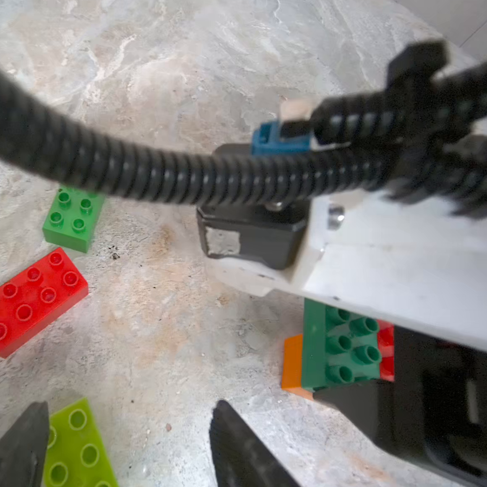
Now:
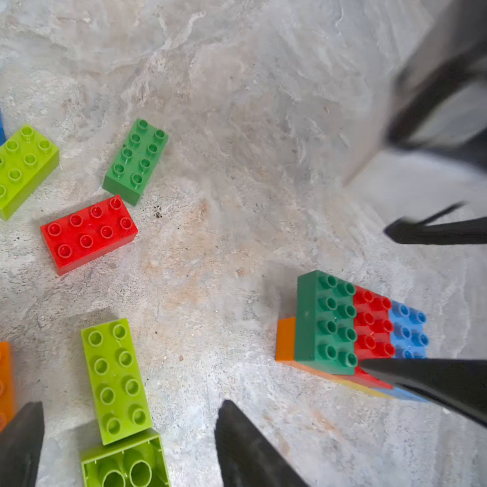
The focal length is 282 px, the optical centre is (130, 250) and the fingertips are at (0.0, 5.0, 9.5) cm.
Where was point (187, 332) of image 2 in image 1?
[171, 391]
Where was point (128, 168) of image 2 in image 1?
[67, 213]
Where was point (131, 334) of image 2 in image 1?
[95, 417]
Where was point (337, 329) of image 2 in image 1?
[353, 347]
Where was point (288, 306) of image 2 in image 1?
[289, 325]
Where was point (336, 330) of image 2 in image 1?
[351, 347]
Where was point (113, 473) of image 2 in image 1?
out of view
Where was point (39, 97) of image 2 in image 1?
out of view
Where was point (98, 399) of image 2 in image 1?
out of view
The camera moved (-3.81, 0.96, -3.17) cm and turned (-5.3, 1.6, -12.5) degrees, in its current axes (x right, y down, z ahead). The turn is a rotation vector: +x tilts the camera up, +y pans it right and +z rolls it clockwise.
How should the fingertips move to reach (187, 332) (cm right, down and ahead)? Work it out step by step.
In image 1: (171, 391)
Lens distortion: small
With the camera's turn undone = (171, 391) rotated by (5.3, -1.6, 12.5) degrees = (134, 364)
Parallax in x = 134 - 187 = -53 px
Pixels from centre = 134 - 130 = 4 px
Depth = (focal length · move right - pixels from centre · move ahead) / parallax = (282 · (-3.81) - 4 · (-3.17)) / (-53) = (-1074.42 - (-12.68)) / (-53) = -1061.74 / (-53) = 20.0 cm
Right of the camera ≈ 4.1 cm
Down from the camera ≈ 5.5 cm
Offset = (right, down, depth) - fingertips = (4.1, 5.5, 20.0) - (0.0, 5.0, 9.5) = (4.1, 0.5, 10.5) cm
If I closed now, would that point be between the fingertips? no
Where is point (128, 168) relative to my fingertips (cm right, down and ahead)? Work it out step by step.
In image 1: (67, 213)
Lens distortion: small
With the camera's turn undone = (67, 213) rotated by (5.3, -1.6, 12.5) degrees = (70, 172)
Parallax in x = 70 - 128 = -58 px
Pixels from centre = 70 - 130 = -60 px
Depth = (focal length · move right - pixels from centre · move ahead) / parallax = (282 · (-3.81) - (-60) · (-3.17)) / (-58) = (-1074.42 - 190.2) / (-58) = -1264.62 / (-58) = 21.8 cm
Right of the camera ≈ -0.2 cm
Down from the camera ≈ -5.9 cm
Offset = (right, down, depth) - fingertips = (-0.2, -5.9, 21.8) - (0.0, 5.0, 9.5) = (-0.2, -10.9, 12.3) cm
If I closed now, would that point be between the fingertips? no
